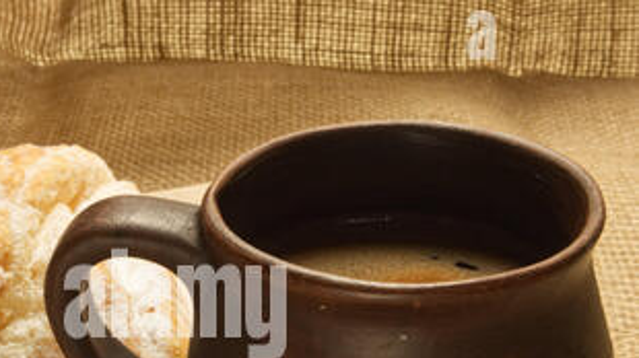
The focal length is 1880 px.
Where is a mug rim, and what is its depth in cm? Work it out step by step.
Position in the image: (400, 287)
Endpoints: (203, 212), (602, 217)
Span in the image = √((602 - 203)² + (217 - 212)²) = 399 px
True span ≈ 8.4 cm
Distance from the camera = focal length × true span / span in the image = 1880 × 8.4 / 399 = 39.6 cm
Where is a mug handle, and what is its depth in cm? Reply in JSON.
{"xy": [104, 350], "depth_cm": 44.5}
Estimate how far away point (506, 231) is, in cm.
44.0
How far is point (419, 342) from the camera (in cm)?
38.4
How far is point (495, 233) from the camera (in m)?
0.442
